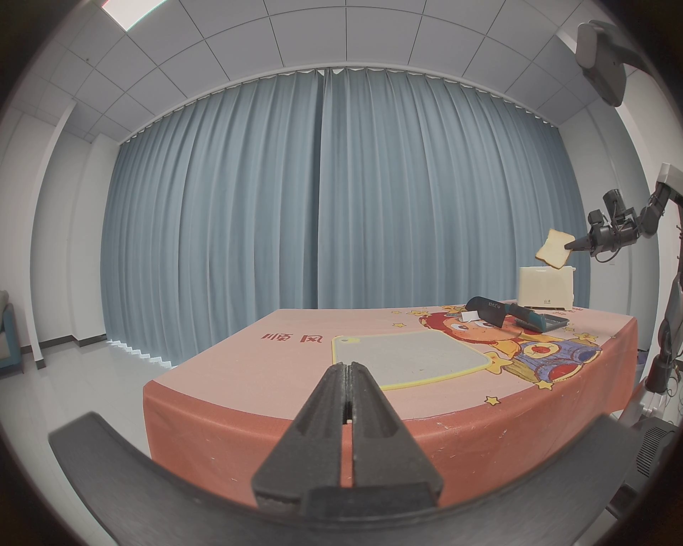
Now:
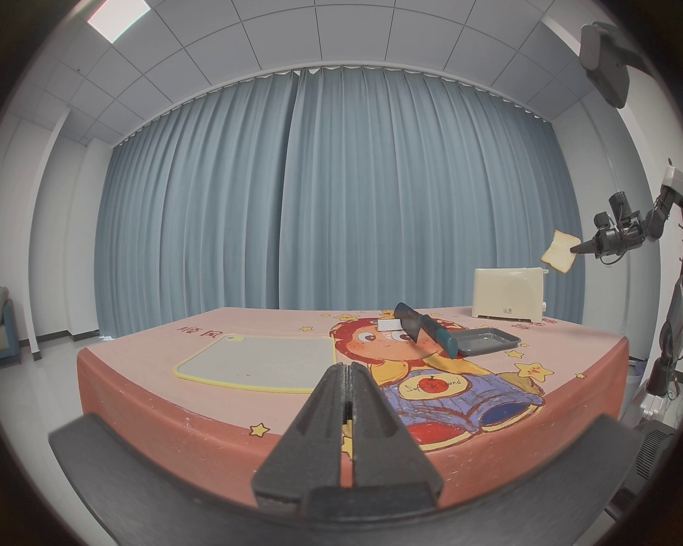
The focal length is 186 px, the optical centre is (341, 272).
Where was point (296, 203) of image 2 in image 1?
[331, 203]
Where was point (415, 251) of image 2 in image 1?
[446, 250]
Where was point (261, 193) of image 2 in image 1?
[294, 192]
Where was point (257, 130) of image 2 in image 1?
[285, 127]
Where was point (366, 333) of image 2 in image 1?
[456, 324]
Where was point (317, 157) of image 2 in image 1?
[351, 157]
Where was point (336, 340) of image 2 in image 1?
[442, 332]
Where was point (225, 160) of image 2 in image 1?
[251, 157]
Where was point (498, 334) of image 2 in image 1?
[551, 318]
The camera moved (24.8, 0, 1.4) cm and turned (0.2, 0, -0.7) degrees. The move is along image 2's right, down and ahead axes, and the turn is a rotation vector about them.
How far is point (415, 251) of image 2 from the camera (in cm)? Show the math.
Same point in image 1: (446, 250)
Lens distortion: too large to triangulate
Depth ≈ 119.4 cm
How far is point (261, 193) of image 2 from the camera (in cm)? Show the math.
Same point in image 1: (294, 192)
Lens distortion: too large to triangulate
Depth ≈ 118.1 cm
